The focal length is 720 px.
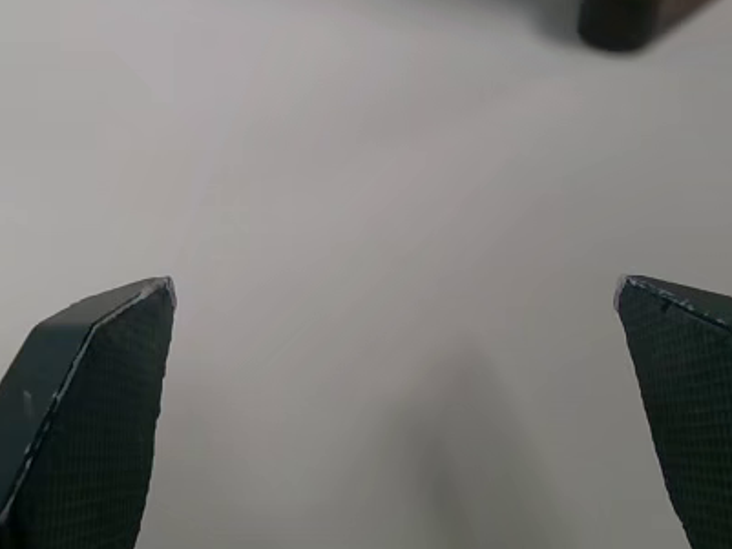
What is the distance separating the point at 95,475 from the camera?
72 millimetres

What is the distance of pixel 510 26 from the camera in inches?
8.83

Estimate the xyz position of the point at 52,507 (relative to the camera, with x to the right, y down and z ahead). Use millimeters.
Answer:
(-28, 21, 63)

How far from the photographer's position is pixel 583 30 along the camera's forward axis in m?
0.213

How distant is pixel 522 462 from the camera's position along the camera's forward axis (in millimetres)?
126

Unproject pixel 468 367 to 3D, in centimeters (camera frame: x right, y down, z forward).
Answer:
(1.9, 1.8, 13.9)

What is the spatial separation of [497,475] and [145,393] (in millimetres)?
64

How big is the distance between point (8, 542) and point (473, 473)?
0.276 feet

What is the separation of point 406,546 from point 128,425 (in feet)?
0.182

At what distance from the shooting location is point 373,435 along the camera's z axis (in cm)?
13.1

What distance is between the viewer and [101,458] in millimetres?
73

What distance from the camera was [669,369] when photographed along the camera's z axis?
0.092 meters

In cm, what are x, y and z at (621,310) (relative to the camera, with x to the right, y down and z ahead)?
(3.6, 0.5, 10.5)

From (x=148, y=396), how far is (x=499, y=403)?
6.8 centimetres

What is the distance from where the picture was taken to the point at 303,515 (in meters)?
0.118

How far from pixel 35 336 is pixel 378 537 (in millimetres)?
68

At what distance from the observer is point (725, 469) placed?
3.10 inches
